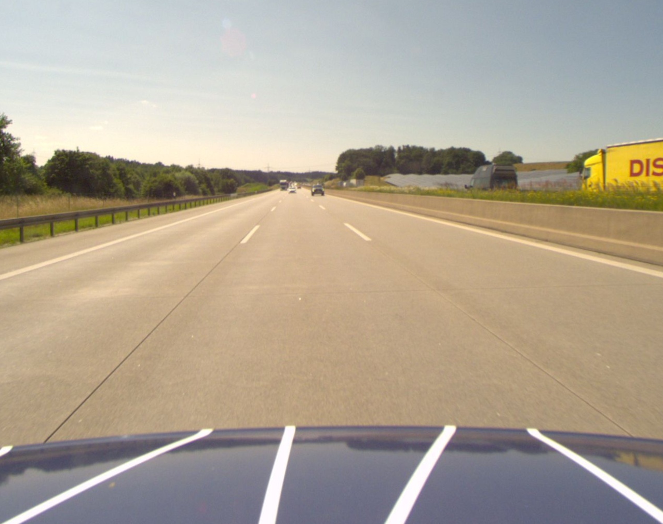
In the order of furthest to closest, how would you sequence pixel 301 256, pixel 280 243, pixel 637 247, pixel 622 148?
pixel 622 148 → pixel 280 243 → pixel 301 256 → pixel 637 247

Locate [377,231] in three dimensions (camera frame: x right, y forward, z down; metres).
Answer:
(1.50, 16.73, -1.13)

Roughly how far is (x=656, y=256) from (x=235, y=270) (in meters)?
7.59

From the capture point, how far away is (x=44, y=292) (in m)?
7.76

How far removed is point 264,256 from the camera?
1119cm

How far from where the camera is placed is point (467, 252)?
1134 cm

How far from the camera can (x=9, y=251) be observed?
13.1 m

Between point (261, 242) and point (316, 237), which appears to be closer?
point (261, 242)

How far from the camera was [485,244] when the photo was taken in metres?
12.7

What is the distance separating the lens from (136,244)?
14054 millimetres

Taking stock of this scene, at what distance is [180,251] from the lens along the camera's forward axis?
12.6 meters

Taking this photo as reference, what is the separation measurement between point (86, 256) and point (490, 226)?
1199cm

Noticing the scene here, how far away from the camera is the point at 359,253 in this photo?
454 inches

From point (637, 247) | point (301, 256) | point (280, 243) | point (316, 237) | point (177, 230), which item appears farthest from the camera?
point (177, 230)

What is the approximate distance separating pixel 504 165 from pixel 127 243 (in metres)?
22.7

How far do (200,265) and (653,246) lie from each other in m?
8.63

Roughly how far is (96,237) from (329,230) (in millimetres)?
8398

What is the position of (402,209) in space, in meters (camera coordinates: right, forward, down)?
(4.00, 27.84, -3.15)

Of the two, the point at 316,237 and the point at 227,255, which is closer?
the point at 227,255

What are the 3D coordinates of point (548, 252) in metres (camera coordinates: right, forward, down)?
(4.79, 11.19, -0.27)

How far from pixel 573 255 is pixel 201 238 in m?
10.5

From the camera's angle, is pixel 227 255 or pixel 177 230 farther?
pixel 177 230

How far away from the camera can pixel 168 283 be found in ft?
27.4
